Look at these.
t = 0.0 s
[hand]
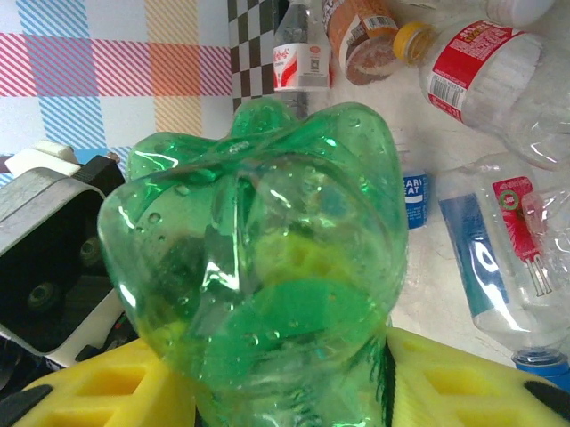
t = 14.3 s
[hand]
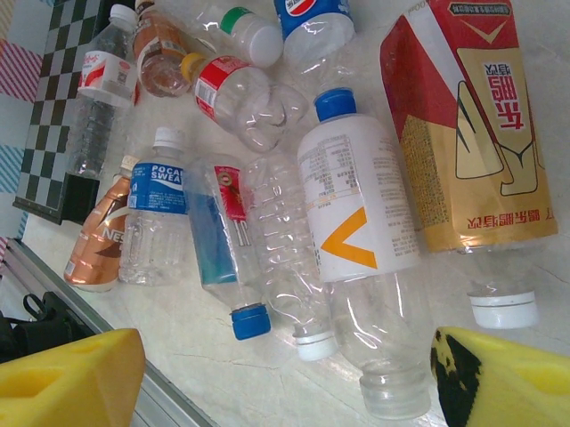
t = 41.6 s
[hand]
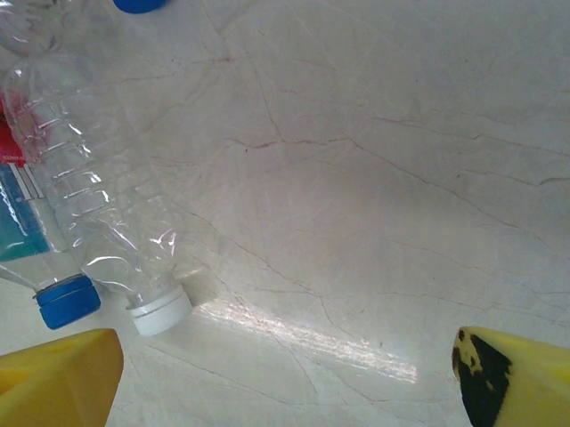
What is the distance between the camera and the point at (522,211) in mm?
161 mm
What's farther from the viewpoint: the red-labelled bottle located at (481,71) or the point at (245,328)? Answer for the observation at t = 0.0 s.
The red-labelled bottle located at (481,71)
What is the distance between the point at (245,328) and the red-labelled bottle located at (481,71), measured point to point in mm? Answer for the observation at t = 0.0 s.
219 mm
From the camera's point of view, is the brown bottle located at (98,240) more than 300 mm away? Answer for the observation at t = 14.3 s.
Yes
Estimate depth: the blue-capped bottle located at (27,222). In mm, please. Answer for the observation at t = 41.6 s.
191 mm
